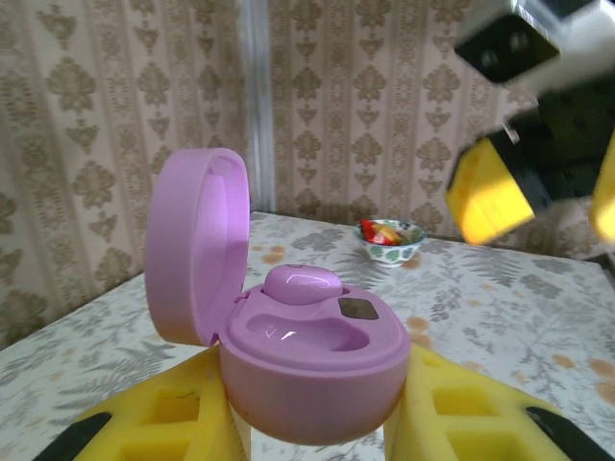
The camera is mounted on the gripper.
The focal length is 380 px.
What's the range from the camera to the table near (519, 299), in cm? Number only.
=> 54.2
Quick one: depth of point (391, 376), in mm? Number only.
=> 64
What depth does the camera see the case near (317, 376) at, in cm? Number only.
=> 5.9
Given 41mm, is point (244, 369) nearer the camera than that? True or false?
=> False.
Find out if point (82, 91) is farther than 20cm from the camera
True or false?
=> True.
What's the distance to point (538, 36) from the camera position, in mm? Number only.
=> 174
